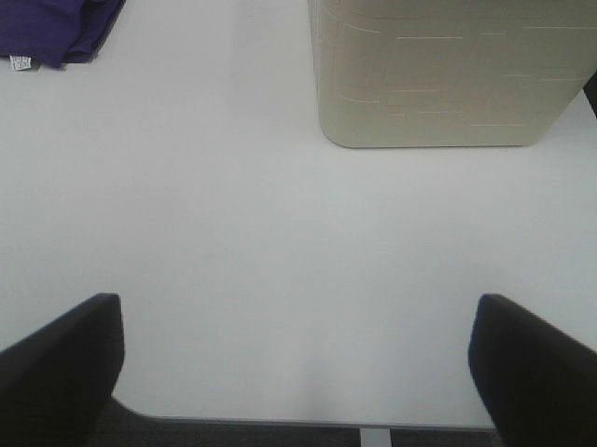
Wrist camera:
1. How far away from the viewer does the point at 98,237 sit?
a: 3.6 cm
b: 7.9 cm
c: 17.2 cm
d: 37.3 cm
d
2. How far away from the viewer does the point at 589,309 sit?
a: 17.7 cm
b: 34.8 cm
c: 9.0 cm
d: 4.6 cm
b
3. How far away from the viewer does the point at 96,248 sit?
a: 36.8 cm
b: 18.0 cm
a
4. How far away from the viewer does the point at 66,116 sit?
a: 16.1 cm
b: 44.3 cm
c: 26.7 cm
b
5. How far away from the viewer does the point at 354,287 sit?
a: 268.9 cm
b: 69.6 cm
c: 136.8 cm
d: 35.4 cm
d
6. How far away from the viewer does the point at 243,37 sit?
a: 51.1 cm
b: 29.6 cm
a
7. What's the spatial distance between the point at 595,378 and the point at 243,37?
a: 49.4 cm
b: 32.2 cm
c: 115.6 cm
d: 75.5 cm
a
